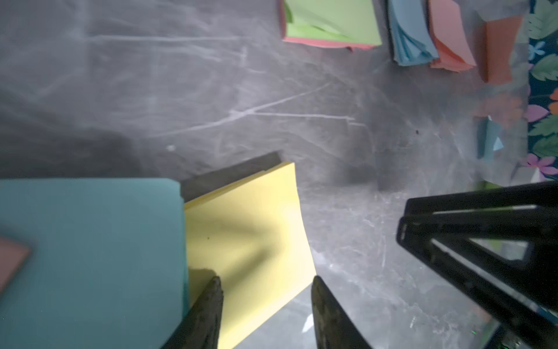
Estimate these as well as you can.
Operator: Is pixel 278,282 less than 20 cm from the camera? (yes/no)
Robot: yes
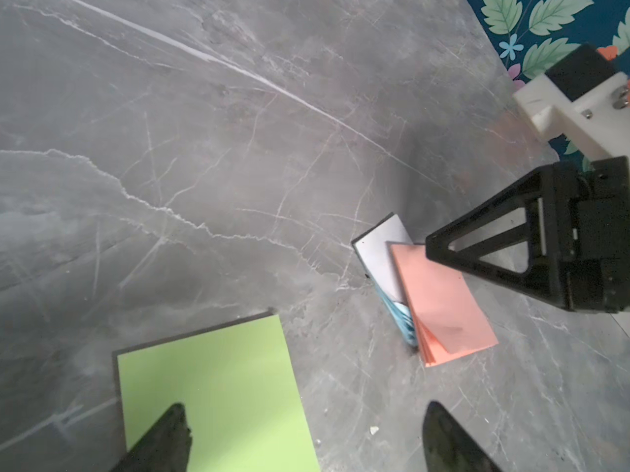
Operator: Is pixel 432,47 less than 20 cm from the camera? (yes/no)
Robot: no
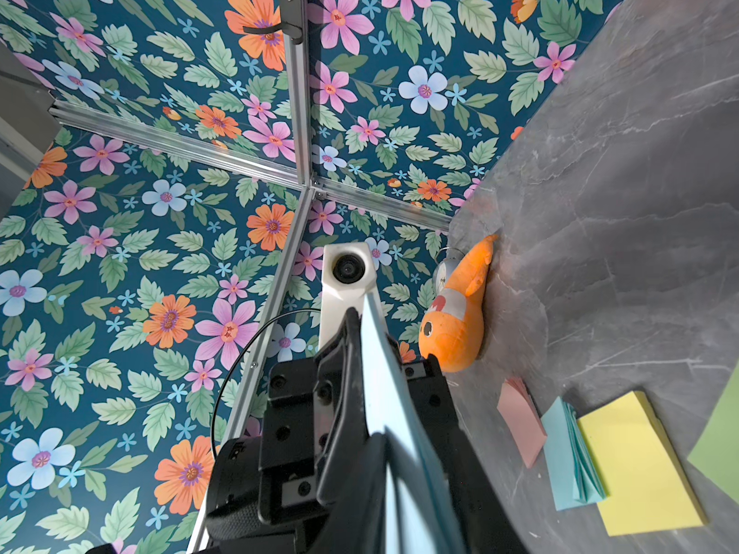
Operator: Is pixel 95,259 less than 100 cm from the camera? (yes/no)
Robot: yes
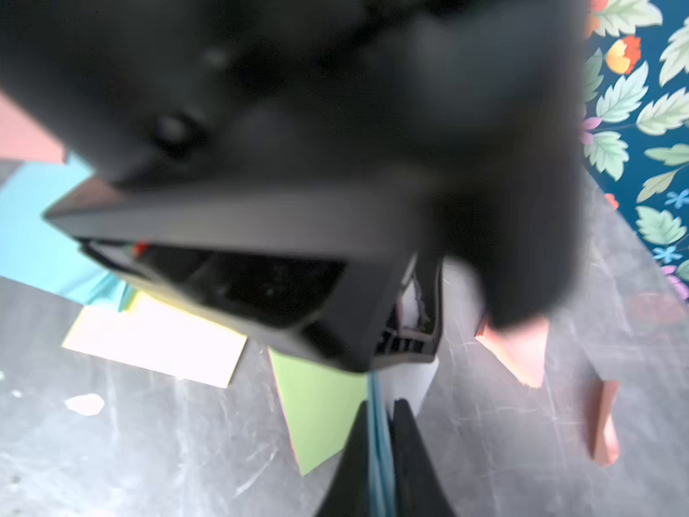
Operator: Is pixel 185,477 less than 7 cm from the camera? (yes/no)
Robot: no
